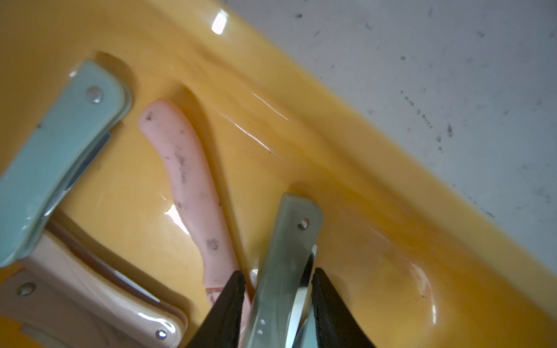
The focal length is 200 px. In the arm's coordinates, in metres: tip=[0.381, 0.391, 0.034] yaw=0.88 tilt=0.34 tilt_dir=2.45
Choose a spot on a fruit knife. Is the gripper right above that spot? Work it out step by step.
Fruit knife: pixel (287, 256)
Spot straight below the gripper: (276, 282)
Gap right in the picture ~ 0.004 m
Gap up in the picture ~ 0.017 m
Picture right, in the arm's axes = (cos(yaw), sin(yaw)) = (cos(0.88), sin(0.88)) = (0.637, 0.771)
Picture up, in the arm's axes = (-sin(yaw), cos(yaw)) = (-0.771, 0.637)
Move = gap right * picture right + gap up * picture up = 0.004 * (0.637, 0.771) + 0.017 * (-0.771, 0.637) = (-0.011, 0.014) m
New position = tip + move = (0.381, 0.391) + (-0.011, 0.014) = (0.370, 0.405) m
Distance to move = sqrt((-0.011)**2 + 0.014**2) = 0.018 m
Lined up (within 0.02 m)? 0.018 < 0.02, so yes
